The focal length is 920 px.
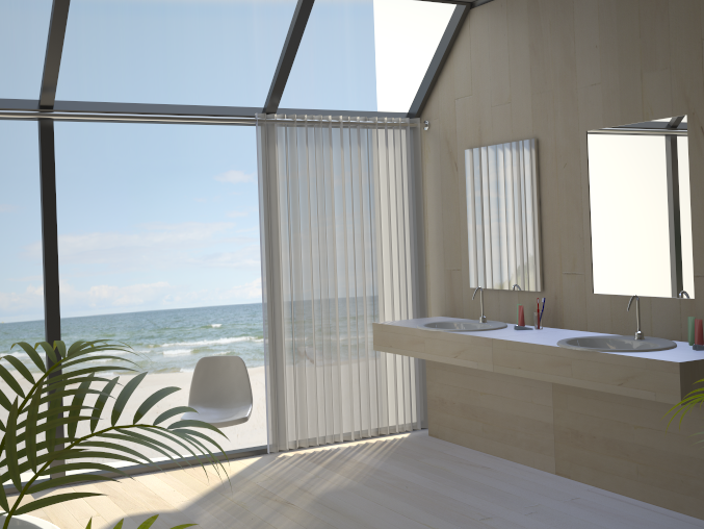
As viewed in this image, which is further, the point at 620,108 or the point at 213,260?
the point at 213,260

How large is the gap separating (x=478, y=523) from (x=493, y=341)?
98 centimetres

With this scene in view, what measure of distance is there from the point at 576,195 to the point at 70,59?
12.0 meters

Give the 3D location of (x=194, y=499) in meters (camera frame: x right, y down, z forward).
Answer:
(-0.82, 1.22, 4.81)

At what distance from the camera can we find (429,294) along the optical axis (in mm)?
6272

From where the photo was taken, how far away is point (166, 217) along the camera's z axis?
1558 cm

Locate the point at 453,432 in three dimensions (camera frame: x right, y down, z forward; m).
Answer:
(0.64, 1.06, 5.89)

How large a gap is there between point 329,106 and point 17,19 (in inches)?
213

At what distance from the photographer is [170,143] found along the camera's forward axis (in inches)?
612

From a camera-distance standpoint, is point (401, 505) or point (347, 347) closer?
point (401, 505)

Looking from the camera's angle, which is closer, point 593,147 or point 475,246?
point 593,147

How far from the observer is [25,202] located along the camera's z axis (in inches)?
582

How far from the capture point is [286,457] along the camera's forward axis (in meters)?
5.65

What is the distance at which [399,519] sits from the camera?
439cm

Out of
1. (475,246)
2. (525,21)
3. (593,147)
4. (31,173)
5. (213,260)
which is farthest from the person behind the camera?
(213,260)

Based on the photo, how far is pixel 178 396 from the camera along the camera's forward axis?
1571cm

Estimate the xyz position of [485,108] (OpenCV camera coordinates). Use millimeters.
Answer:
(817, -956, 5655)

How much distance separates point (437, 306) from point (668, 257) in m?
1.97

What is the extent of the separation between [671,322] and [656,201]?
59 cm

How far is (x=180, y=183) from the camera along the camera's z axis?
15627 mm

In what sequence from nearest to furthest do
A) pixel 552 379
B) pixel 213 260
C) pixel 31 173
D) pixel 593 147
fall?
pixel 552 379, pixel 593 147, pixel 31 173, pixel 213 260

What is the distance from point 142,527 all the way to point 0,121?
14.4m

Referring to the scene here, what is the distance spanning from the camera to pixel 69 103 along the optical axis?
5.14m
